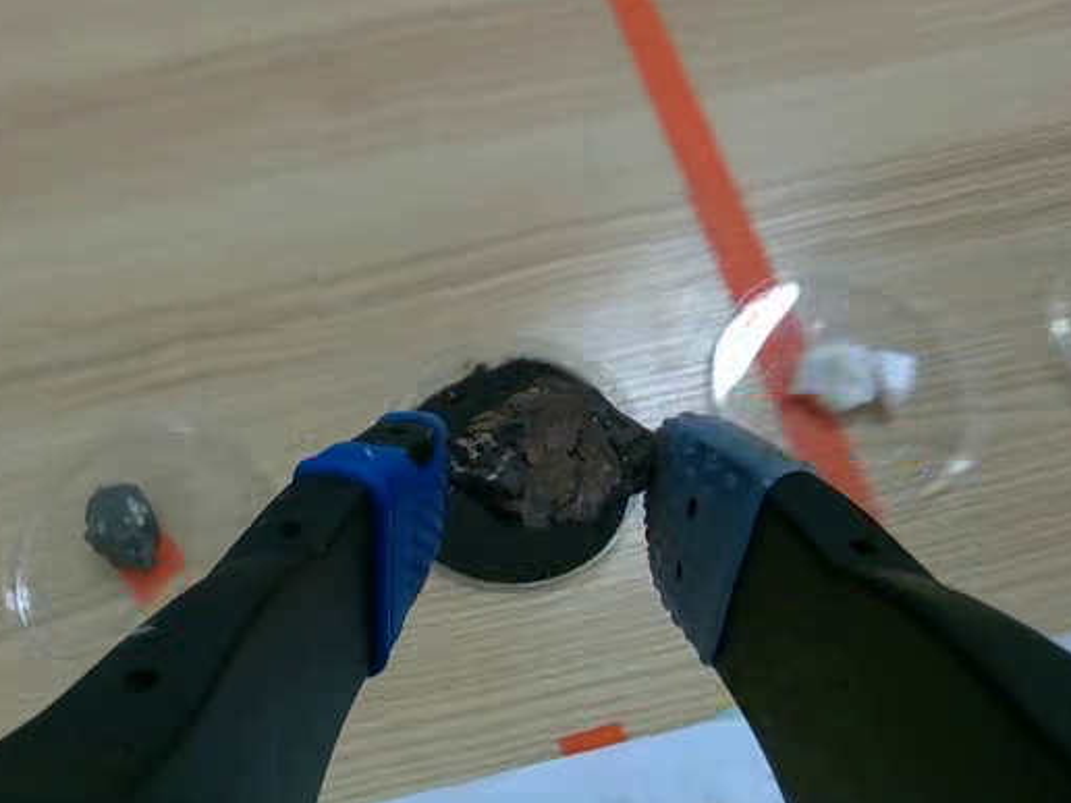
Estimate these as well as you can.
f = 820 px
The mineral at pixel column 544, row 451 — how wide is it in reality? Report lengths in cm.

2.6 centimetres

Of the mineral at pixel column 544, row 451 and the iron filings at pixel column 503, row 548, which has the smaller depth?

the mineral

